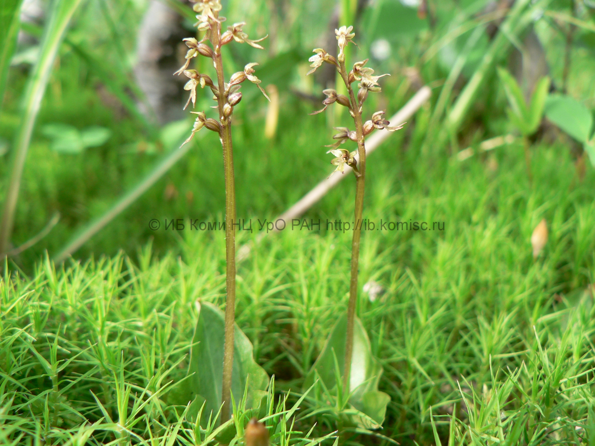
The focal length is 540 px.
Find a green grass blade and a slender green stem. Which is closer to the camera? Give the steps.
Green grass blade: at (122, 203), depth ≈ 21.9 cm
Slender green stem: at (229, 227), depth ≈ 11.5 cm
Depths: 11.5 < 21.9
Closer to the camera: slender green stem
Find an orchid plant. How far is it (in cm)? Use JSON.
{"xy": [345, 154], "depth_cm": 11.6}
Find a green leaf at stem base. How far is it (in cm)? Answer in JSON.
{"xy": [358, 375], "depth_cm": 13.9}
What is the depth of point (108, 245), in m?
0.223
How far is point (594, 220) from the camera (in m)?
0.193
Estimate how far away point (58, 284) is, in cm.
15.2
